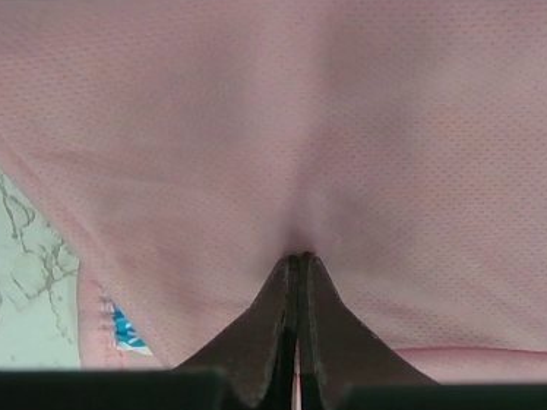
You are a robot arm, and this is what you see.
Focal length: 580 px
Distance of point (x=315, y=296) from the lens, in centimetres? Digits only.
11.0
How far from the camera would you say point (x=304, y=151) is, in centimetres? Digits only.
13.3
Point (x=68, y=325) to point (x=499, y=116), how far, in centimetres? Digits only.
13.9
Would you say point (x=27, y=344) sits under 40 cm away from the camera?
Yes.
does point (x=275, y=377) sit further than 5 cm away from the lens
Yes.
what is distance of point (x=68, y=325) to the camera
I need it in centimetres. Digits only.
18.1
